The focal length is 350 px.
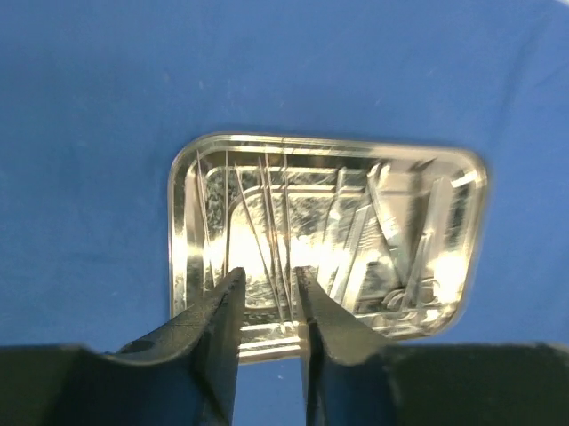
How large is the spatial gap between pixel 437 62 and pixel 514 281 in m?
0.226

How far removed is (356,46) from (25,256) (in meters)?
0.241

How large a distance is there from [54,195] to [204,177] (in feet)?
0.278

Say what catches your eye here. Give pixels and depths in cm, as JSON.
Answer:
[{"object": "instruments", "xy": [356, 240], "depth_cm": 26.3}]

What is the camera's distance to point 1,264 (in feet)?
0.651

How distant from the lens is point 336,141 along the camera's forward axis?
0.777 feet

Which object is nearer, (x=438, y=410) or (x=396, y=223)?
(x=438, y=410)

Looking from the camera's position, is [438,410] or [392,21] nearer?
[438,410]

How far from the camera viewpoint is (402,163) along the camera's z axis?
25.6 centimetres

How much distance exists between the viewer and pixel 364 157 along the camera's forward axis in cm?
24.6

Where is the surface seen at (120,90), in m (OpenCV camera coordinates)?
(-0.095, -0.071, 0.192)

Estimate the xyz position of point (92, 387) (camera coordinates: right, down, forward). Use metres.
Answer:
(-0.021, 0.018, 0.036)

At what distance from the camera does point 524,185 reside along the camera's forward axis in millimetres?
301

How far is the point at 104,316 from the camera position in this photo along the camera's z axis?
0.224 m

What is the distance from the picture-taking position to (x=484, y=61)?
254 millimetres

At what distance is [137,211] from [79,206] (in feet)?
0.104

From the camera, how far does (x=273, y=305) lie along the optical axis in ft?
0.842

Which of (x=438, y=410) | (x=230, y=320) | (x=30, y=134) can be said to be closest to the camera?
(x=438, y=410)
